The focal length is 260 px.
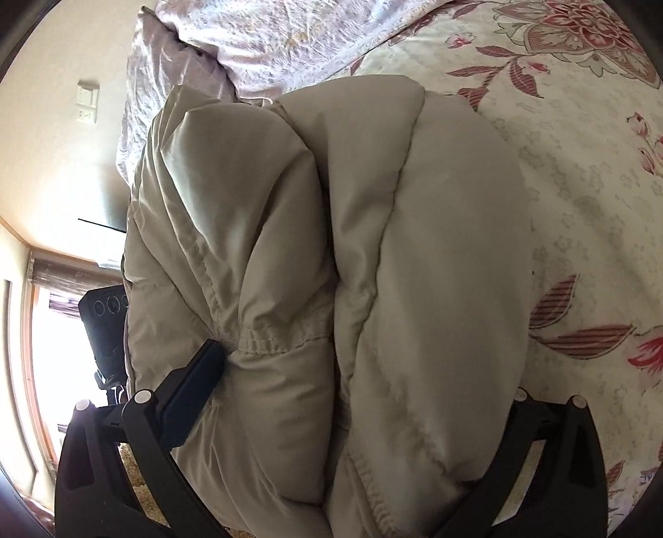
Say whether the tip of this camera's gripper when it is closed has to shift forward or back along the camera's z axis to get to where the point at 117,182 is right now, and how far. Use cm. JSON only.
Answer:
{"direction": "forward", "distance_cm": 61.8}

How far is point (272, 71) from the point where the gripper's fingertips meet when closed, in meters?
0.338

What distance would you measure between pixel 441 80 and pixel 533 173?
9.9 centimetres

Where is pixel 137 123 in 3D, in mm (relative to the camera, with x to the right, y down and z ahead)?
(-417, -318, 367)

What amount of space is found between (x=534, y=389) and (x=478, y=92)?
0.541 ft

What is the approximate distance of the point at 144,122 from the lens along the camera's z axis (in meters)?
0.370

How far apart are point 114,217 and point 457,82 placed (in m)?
1.334

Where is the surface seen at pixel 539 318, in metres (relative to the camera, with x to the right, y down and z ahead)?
(0.088, 0.021, 0.079)

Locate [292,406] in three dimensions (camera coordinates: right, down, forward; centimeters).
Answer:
(-1.4, 5.2, 8.7)

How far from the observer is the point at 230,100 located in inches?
12.68

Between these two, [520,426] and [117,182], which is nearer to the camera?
[520,426]

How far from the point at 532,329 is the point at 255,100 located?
1.384ft

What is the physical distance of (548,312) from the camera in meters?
0.077

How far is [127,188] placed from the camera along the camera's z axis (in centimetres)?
80.3

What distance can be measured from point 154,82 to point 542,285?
22.02 inches

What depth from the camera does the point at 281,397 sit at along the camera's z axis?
0.087 metres

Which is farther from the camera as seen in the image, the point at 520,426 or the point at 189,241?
the point at 189,241

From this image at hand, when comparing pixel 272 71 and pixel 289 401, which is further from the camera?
pixel 272 71

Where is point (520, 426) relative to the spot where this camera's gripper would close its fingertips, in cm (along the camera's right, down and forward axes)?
(5.4, 0.9, -8.1)

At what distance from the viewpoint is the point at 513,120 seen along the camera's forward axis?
0.308ft

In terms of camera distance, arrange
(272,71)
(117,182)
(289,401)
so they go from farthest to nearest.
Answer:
(117,182), (272,71), (289,401)

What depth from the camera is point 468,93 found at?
0.115m

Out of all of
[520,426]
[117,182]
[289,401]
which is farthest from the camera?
[117,182]

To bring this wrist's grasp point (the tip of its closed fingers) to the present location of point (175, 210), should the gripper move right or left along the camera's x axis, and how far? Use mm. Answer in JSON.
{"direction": "left", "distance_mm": 74}

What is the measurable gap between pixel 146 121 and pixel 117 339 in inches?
17.50

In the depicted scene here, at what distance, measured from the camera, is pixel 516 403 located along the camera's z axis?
0.184 ft

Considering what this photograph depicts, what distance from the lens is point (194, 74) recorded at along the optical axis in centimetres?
27.9
